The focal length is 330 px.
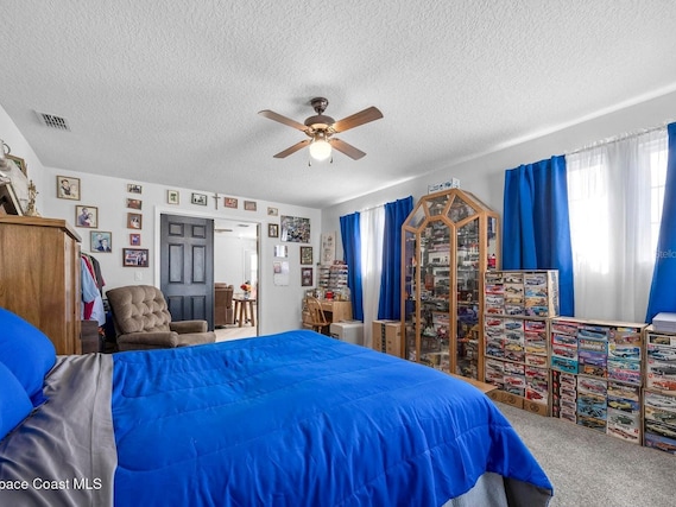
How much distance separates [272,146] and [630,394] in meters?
3.54

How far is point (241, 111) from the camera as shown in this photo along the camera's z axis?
8.28 ft

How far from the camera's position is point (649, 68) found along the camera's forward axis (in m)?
2.18

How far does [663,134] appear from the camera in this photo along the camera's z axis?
253 centimetres

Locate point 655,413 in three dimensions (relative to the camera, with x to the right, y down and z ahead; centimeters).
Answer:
(214, 109, 233)

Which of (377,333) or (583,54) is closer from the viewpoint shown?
(583,54)

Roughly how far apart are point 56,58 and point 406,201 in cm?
374

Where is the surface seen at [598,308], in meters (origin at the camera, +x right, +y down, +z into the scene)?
(2.18, 0.46, 2.86)

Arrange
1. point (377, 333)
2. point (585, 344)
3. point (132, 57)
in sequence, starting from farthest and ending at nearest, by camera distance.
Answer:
point (377, 333)
point (585, 344)
point (132, 57)

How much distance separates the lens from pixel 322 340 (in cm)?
242

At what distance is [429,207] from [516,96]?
1.61 m

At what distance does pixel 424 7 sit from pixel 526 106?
1457mm

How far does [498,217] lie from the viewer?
3.50 meters

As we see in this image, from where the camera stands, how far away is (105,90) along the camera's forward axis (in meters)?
2.17

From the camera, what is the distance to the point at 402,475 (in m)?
1.19

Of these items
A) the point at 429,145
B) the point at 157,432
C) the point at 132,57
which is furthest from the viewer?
the point at 429,145

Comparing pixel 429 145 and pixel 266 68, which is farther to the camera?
pixel 429 145

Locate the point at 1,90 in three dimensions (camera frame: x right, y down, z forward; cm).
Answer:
(-230, -111, 210)

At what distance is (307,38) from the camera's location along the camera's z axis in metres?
1.76

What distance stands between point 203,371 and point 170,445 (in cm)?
78

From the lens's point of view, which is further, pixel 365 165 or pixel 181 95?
pixel 365 165

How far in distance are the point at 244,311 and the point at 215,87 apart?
6.11 m

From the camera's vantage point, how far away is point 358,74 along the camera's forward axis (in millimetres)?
2091
